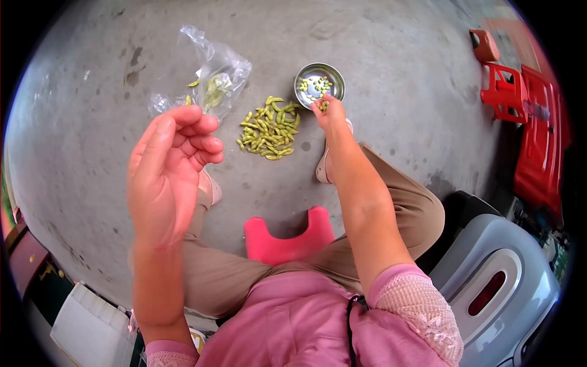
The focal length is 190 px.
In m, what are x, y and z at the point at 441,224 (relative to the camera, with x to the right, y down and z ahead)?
(0.270, 0.059, 0.250)

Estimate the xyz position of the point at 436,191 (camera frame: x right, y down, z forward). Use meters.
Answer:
(0.825, 0.004, 0.816)

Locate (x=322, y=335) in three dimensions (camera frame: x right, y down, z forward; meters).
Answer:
(0.038, 0.163, 0.165)

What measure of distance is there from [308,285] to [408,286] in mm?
198

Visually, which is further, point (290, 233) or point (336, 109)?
point (290, 233)

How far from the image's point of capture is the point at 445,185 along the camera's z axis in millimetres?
804

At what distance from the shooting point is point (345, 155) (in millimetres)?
329

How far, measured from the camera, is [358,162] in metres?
0.31

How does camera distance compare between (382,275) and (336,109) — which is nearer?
(382,275)

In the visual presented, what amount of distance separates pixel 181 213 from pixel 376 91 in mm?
673

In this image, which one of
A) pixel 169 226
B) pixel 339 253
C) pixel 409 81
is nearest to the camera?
pixel 169 226

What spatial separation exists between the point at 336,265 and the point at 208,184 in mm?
420

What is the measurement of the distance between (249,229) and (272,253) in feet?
0.51

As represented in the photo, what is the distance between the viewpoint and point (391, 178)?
341 mm

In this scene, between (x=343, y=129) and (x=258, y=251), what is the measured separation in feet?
1.38

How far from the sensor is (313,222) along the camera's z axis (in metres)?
0.61

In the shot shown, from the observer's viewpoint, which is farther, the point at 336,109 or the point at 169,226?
the point at 336,109

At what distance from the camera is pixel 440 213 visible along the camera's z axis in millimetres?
250

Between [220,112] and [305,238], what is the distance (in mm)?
443

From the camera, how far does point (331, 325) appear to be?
0.18 m

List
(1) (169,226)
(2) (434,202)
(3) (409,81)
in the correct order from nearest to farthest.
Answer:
1. (1) (169,226)
2. (2) (434,202)
3. (3) (409,81)

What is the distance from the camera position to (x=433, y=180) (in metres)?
0.76

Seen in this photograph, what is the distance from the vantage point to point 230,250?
755 millimetres
